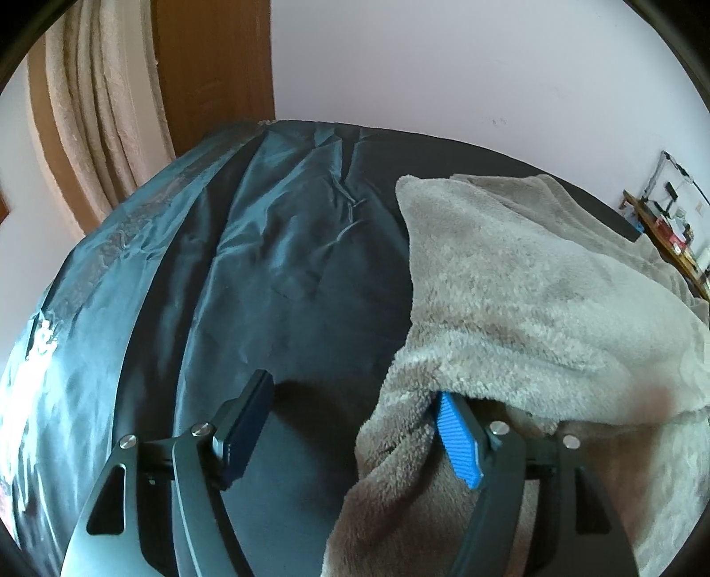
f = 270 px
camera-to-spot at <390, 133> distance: 32.2 cm
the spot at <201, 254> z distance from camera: 17.6 cm
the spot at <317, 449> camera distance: 10.8 cm
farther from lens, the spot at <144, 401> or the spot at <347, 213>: the spot at <347, 213>
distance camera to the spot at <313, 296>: 15.7 cm
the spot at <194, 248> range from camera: 17.8 cm
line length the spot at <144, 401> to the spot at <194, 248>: 11.7 cm
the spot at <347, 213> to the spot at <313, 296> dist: 8.4 cm
